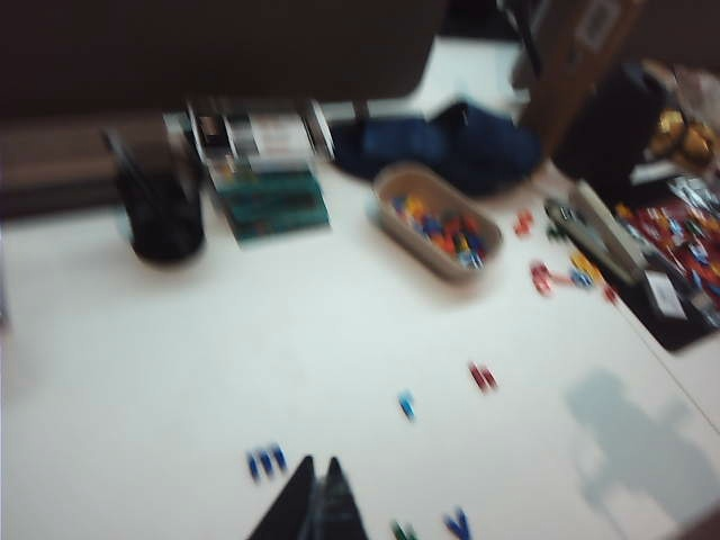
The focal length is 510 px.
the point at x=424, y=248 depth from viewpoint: 27 inches
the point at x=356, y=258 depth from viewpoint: 27 inches
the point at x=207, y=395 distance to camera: 21 inches
